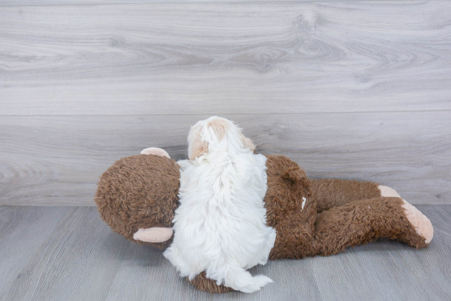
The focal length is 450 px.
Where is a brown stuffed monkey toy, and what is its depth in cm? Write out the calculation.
Pixel: (283, 200)
Edges: (97, 195), (430, 225)
Size in the image = √((430 - 97)² + (225 - 195)²) = 334 px
True size ≈ 58.3 cm
Distance = focal length · true size / size in the image = 450 · 58.3 / 334 = 78.5 cm
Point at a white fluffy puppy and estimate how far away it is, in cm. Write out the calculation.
Pixel: (222, 208)
Edges: (217, 117), (226, 286)
Size in the image = √((226 - 217)² + (286 - 117)²) = 169 px
True size ≈ 27.4 cm
Distance = focal length · true size / size in the image = 450 · 27.4 / 169 = 73.0 cm
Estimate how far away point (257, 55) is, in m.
0.865
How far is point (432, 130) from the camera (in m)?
0.907
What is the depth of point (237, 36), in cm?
85.8
